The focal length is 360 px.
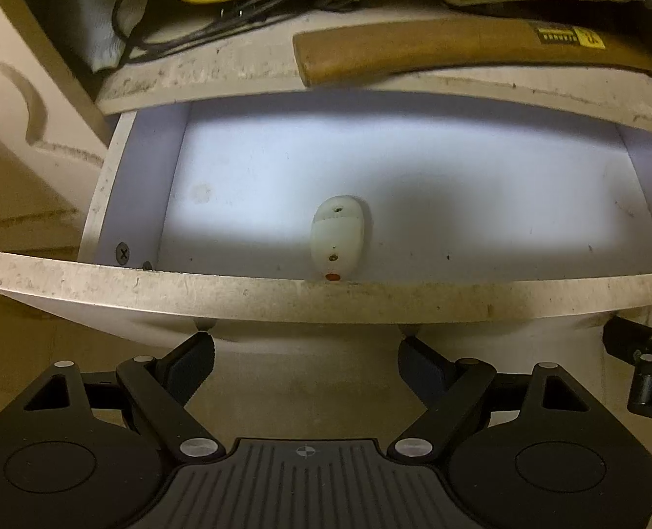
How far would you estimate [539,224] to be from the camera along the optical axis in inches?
8.83

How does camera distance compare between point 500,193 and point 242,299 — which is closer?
point 242,299

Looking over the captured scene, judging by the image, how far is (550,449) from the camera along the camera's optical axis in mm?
54

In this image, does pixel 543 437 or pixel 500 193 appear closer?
pixel 543 437

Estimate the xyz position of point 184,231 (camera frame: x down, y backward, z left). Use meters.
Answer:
(-0.022, -0.231, 0.095)

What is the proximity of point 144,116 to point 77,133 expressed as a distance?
1.74 inches

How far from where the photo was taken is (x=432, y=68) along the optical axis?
161 mm

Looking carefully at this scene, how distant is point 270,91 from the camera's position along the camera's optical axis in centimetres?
17.1

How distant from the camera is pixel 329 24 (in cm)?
17.8

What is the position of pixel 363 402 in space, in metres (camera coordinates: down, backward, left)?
(0.078, -0.195, -0.022)

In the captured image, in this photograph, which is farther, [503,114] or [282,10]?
[503,114]

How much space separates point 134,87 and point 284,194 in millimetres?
120

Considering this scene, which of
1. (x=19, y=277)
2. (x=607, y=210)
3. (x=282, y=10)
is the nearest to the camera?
(x=19, y=277)

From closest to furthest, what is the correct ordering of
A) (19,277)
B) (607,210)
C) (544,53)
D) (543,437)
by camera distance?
(543,437) → (19,277) → (544,53) → (607,210)

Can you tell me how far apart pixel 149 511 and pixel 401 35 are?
18.8cm

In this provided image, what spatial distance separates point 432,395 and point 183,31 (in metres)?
0.23

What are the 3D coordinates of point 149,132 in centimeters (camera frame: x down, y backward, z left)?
(-8.4, -20.0, 11.1)

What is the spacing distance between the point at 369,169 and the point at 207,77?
0.12 metres

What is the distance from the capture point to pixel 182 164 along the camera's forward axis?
0.25m

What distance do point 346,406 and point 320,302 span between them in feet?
0.34

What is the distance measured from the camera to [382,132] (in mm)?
250

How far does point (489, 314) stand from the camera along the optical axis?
117 mm

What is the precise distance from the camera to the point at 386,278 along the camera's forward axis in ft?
0.71
